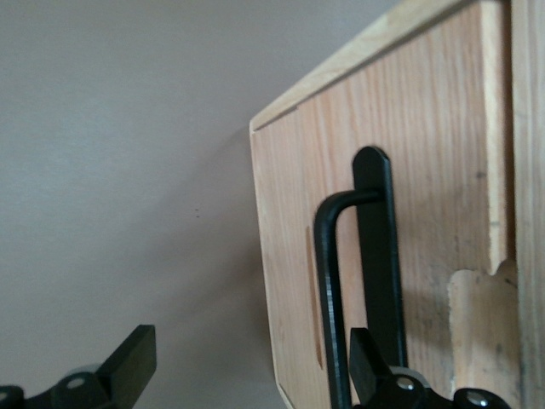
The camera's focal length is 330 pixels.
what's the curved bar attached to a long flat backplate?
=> it's a pull handle.
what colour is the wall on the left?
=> the wall is a plain grey.
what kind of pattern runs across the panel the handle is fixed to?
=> streaky wood grain
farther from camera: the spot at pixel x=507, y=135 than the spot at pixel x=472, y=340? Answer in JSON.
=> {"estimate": false}
